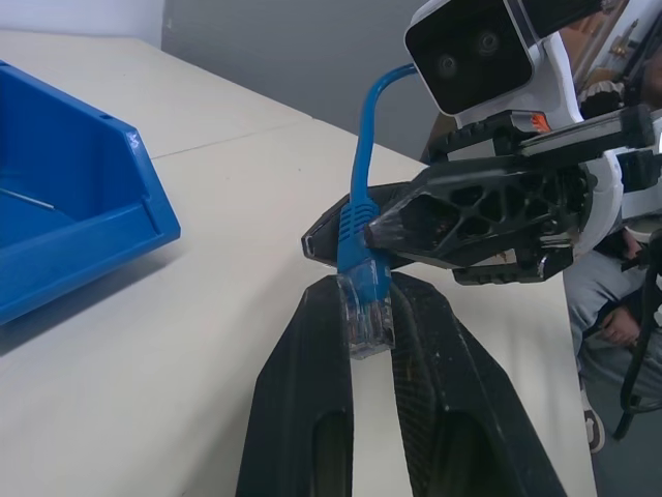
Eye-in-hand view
**What's the range from the camera to the spot at pixel (122, 174)?**
22.4 centimeters.

**Who's closer to the camera, the spot at pixel (80, 311) or the spot at pixel (608, 164)?**
The spot at pixel (608, 164).

**What is the true 3D distance from the spot at pixel (80, 311) to the spot at pixel (608, 164)?**
23.8 centimeters.

**does the spot at pixel (552, 192) sit further than 20 centimeters away from the lens
True or false?**
False.

